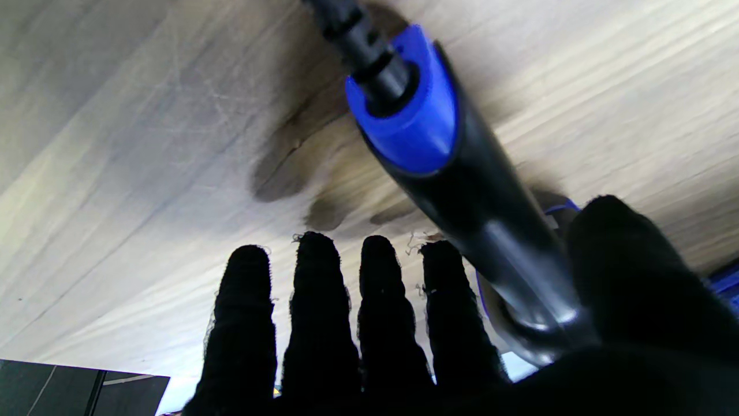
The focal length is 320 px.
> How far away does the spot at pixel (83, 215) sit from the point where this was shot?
5.0 inches
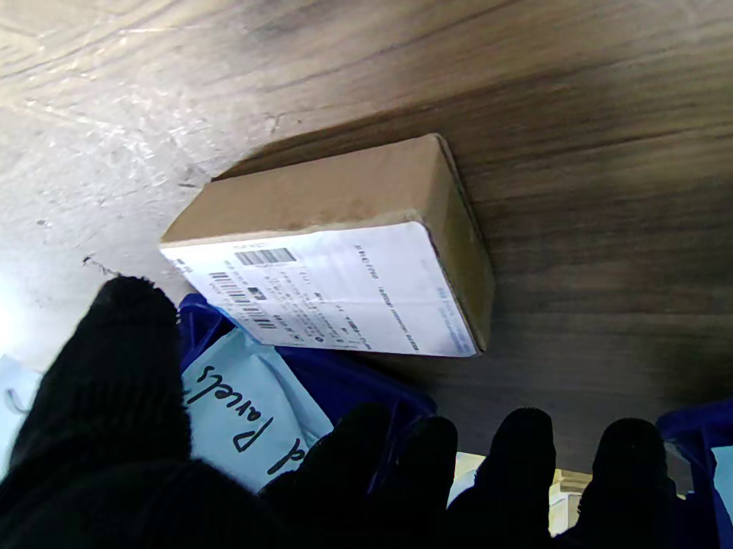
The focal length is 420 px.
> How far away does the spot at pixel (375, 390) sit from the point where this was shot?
10.7 inches
